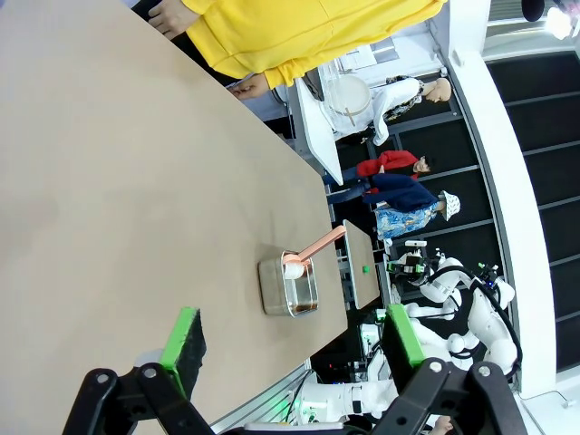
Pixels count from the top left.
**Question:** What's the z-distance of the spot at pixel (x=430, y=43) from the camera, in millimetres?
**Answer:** 4461 millimetres

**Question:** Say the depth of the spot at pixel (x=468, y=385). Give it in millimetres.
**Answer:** 88 millimetres

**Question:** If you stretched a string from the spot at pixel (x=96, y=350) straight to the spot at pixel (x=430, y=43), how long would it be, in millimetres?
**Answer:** 5740 millimetres

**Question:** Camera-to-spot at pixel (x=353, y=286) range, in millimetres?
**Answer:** 2052 millimetres

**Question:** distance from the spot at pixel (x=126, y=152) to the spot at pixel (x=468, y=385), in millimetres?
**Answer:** 392 millimetres

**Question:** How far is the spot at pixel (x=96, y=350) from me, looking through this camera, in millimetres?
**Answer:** 260 millimetres

